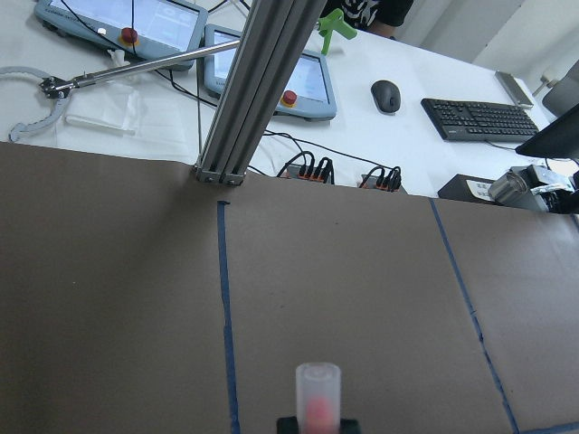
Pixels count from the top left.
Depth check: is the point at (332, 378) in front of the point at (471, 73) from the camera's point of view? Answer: Yes
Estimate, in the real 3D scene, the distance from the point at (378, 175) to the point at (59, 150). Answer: 57.9 centimetres
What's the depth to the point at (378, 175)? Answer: 86.5 centimetres
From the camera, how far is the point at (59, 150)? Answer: 54.2 centimetres
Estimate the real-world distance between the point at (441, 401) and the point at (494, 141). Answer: 87.4 centimetres
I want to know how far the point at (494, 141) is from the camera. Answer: 119.1 centimetres
